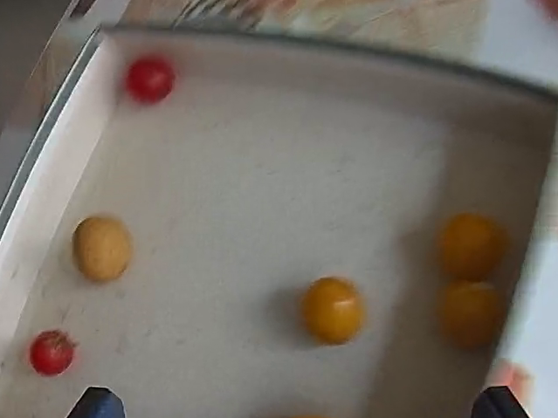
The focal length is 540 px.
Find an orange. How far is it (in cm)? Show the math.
Location: (471, 244)
Edge pixels: (472, 213), (472, 279)
Span in the image = 279 - 213 = 66 px
Physical span: about 2.0 cm
Depth = focal length * physical span / span in the image = 540 * 2.0 / 66 = 16.4 cm
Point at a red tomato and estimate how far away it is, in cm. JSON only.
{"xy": [54, 351], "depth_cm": 20.1}
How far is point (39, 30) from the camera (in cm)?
125.7
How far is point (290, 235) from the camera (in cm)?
19.6
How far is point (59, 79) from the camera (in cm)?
27.8
